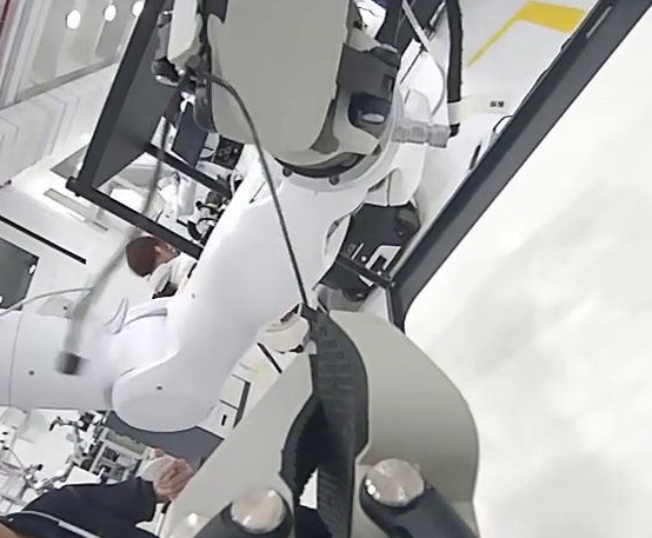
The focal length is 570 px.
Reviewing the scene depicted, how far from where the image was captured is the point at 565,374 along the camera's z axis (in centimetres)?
37.0

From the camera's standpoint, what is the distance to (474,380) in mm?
465

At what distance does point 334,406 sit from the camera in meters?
0.105

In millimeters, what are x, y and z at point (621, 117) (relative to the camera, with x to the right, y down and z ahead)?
(239, -122, 463)

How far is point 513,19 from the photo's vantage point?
2.716m

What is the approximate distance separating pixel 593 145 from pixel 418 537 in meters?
0.482

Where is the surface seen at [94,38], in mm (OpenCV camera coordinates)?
(-2148, -2098, 5414)

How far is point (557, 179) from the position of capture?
507mm

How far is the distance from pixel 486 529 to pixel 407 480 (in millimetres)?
326

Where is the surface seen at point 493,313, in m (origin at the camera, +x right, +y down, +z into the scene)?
(0.143, 0.042, 0.491)

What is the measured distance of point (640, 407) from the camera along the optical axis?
29.8cm

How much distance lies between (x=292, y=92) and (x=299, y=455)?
0.155 metres

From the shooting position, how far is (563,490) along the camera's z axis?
31.8 centimetres

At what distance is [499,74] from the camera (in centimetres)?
253.5

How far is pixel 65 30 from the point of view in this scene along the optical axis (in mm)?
5032

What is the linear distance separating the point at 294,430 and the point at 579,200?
16.58 inches

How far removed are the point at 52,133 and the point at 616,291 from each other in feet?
18.110

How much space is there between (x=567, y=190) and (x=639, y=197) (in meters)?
0.095
